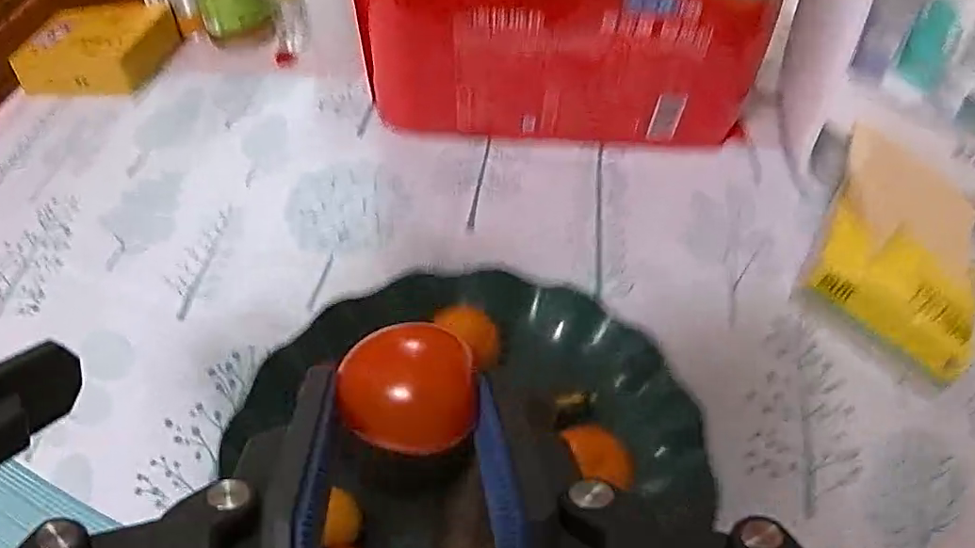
To tow the green plate at pixel (649, 359) closer to the centre of the photo, which side of it should the rope be tied to, right or left?
A: right B: left
Answer: B
Say someone nudges the green plate at pixel (649, 359) straight away from the middle of the picture. Would it slide right or left?
A: left B: right
Answer: B
